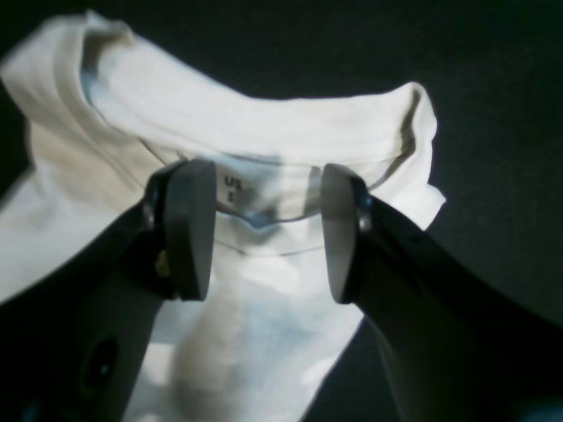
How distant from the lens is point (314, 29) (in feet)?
0.538

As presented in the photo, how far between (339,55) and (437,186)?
8.4 centimetres

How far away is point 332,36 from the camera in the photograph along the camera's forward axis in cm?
16.4

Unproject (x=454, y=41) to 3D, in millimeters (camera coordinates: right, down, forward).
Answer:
(84, -83, 161)

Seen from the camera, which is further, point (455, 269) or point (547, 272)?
point (547, 272)

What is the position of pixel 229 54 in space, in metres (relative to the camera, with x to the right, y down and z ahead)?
(-0.028, -0.083, 0.168)

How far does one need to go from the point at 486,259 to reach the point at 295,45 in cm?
15.0

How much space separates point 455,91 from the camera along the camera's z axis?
0.537ft

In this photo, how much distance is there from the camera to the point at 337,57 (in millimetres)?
165

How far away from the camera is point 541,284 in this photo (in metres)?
0.176

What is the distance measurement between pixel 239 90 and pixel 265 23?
3.6 cm

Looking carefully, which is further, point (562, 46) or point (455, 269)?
point (562, 46)

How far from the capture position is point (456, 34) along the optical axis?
160mm

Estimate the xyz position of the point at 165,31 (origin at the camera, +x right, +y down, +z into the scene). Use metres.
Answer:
(-0.063, -0.096, 0.169)

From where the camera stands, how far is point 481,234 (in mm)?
174

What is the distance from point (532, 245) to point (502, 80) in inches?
3.37

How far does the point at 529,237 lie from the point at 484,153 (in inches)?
1.98

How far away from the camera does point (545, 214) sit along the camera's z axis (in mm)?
170

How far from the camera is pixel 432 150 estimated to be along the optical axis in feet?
0.551

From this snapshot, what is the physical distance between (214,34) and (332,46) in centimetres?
6.2

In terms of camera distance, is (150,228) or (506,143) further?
(506,143)
